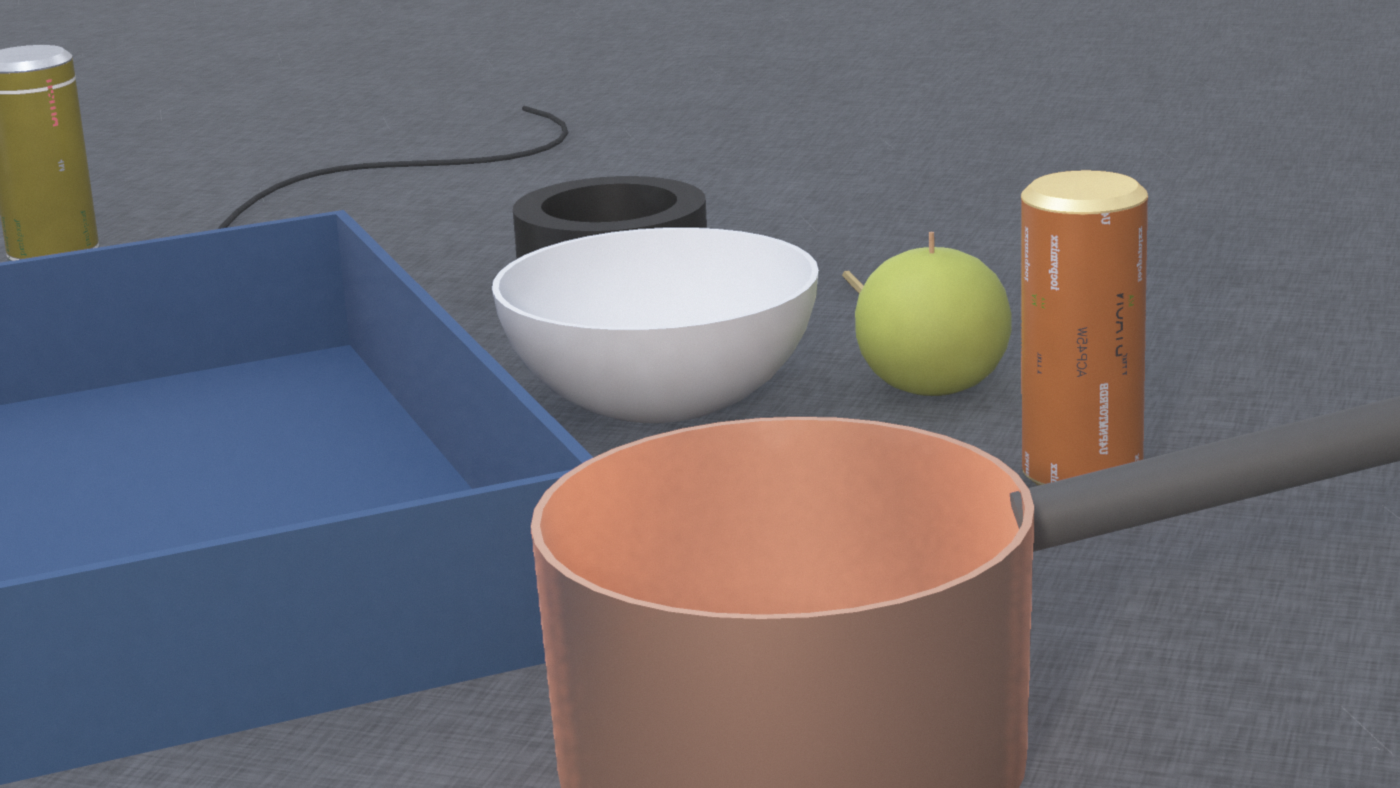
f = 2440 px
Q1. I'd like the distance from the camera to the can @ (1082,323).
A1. 1029 millimeters

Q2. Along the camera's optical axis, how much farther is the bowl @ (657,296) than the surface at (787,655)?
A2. 499 millimeters

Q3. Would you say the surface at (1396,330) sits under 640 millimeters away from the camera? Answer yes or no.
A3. no

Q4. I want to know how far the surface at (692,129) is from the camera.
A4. 1688 millimeters

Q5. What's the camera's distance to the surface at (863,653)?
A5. 755 millimeters

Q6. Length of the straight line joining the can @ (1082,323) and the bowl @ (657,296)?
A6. 288 millimeters

